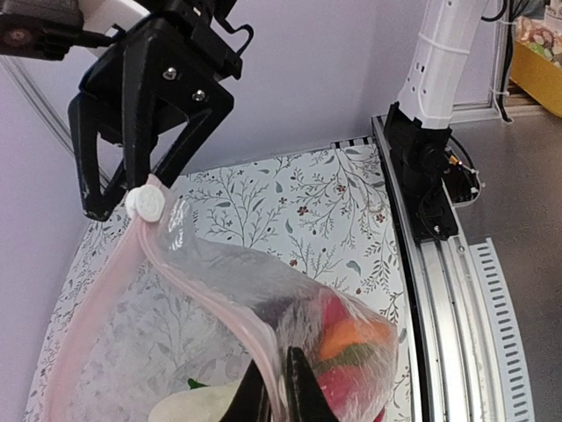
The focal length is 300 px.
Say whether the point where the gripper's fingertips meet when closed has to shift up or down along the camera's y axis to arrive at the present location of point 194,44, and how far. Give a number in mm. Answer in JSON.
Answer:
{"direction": "up", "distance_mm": 134}

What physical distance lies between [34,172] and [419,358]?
0.834 m

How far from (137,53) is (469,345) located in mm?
416

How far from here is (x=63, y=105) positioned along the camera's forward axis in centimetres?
57.9

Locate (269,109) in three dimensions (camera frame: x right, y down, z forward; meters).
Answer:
(-0.018, -0.201, 0.596)

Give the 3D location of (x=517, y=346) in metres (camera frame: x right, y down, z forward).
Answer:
(0.294, 0.171, 0.258)

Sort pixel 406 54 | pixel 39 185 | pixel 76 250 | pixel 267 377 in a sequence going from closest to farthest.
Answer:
pixel 267 377 → pixel 406 54 → pixel 39 185 → pixel 76 250

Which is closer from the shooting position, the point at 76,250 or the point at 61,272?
the point at 61,272

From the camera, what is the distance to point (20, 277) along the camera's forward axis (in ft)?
1.551

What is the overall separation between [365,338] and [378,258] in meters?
0.175

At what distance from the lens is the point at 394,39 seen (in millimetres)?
463

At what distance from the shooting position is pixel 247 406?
0.060 m

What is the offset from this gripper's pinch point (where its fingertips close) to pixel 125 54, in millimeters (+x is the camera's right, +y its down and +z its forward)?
(-76, -127, 28)

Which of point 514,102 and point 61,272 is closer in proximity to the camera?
point 514,102

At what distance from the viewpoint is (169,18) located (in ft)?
0.406

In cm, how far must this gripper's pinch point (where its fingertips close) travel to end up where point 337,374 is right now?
15.2

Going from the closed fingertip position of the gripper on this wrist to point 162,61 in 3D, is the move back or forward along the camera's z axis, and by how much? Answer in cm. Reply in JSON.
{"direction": "forward", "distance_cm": 2.9}

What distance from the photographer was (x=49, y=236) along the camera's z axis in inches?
22.51

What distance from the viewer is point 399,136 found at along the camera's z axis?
1.175 ft

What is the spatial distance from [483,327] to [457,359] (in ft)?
0.171

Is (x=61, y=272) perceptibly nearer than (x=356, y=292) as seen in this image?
No

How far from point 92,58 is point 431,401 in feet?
2.666

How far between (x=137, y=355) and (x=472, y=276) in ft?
1.695

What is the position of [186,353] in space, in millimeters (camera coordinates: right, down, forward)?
(-134, 214, 389)

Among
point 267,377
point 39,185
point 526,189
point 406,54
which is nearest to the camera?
point 267,377

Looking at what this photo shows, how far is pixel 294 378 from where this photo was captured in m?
0.072

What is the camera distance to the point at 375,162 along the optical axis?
51.9 centimetres
